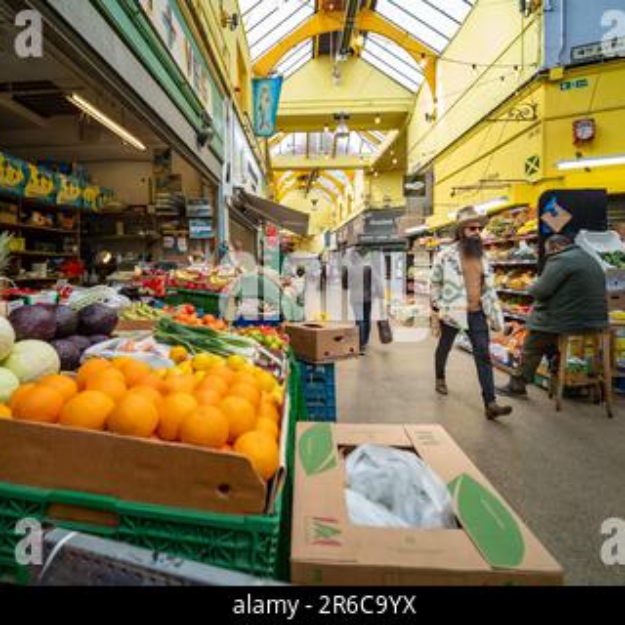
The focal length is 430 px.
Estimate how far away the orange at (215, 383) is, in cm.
133.7
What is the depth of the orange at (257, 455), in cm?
107.8
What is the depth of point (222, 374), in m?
1.47
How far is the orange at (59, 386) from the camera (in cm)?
118.8
